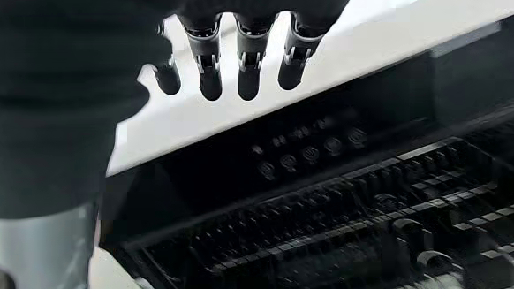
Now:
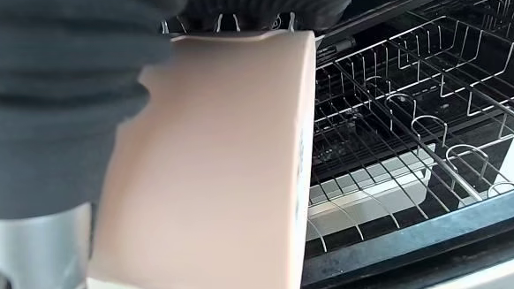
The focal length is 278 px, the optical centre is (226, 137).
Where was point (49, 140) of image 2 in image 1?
on the gripper
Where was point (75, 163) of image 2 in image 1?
on the gripper
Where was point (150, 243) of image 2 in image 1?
out of view
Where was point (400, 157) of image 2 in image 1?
[416, 285]
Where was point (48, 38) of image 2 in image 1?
on the gripper
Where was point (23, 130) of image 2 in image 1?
on the gripper
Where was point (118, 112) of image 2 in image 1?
on the gripper
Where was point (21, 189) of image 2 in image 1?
on the gripper
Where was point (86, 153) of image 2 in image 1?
on the gripper
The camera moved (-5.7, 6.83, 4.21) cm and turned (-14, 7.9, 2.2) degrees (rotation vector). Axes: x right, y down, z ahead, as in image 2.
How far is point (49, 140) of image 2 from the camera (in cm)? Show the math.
In image 1: it moves with the camera, so can't triangulate
Estimated depth ~ 5.2 cm
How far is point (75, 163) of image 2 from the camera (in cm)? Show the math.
In image 1: it moves with the camera, so can't triangulate
Estimated depth ~ 5.8 cm
